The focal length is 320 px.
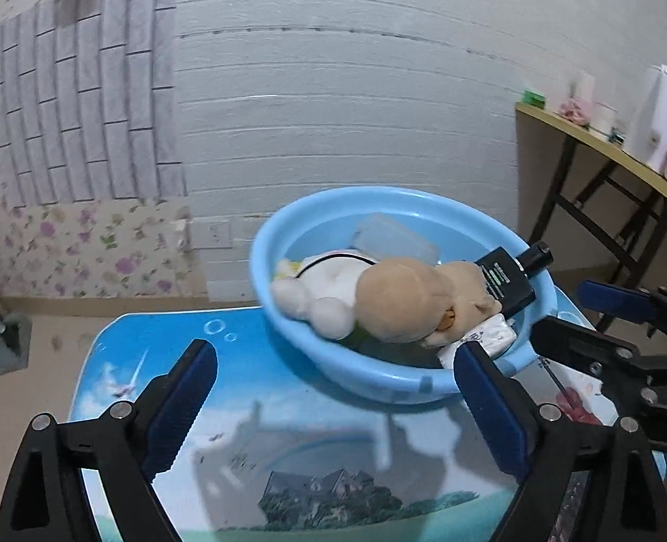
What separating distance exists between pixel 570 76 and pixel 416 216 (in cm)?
88.2

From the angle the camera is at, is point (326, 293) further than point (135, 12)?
No

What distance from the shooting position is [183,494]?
0.165 meters

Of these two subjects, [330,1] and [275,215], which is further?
[330,1]

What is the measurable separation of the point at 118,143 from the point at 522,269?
841mm

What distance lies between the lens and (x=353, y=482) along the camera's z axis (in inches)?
7.38

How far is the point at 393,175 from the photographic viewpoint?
805mm

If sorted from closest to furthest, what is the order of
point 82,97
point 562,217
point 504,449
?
point 504,449
point 82,97
point 562,217

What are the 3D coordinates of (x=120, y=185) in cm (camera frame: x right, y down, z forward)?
(-55.8, -21.6, 68.0)

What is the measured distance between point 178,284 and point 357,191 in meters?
0.777

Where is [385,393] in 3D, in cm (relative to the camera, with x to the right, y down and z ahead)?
(3.6, 8.5, 20.8)

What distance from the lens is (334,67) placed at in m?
0.607

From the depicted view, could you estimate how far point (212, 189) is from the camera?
0.745m

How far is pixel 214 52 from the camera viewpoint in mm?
536

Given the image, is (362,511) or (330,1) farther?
(330,1)

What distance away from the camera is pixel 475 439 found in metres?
0.213

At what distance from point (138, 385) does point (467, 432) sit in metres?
0.280

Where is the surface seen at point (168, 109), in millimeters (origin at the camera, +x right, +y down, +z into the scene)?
(-380, -363, 595)

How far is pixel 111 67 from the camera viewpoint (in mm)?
489

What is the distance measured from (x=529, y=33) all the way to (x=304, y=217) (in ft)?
2.799

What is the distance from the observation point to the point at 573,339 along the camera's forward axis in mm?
106

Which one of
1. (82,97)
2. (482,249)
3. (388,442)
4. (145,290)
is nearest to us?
(388,442)

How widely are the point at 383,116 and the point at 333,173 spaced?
0.625 ft
